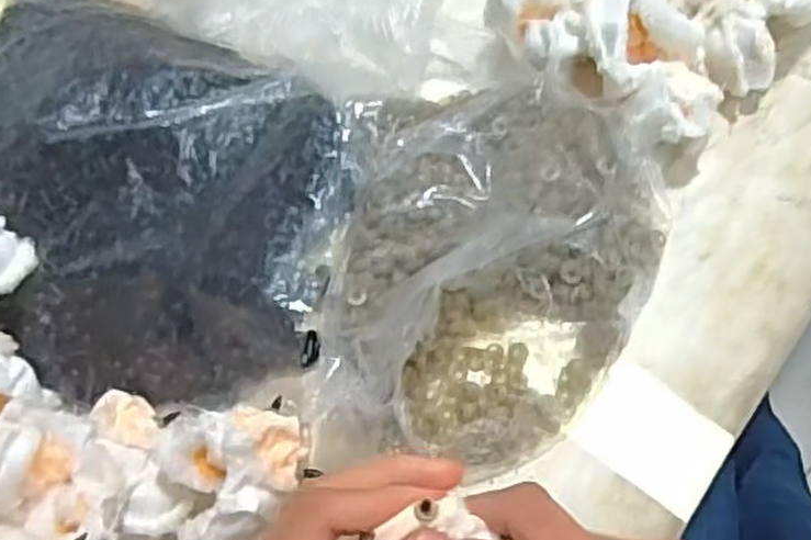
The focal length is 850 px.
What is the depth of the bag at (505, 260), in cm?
37.7
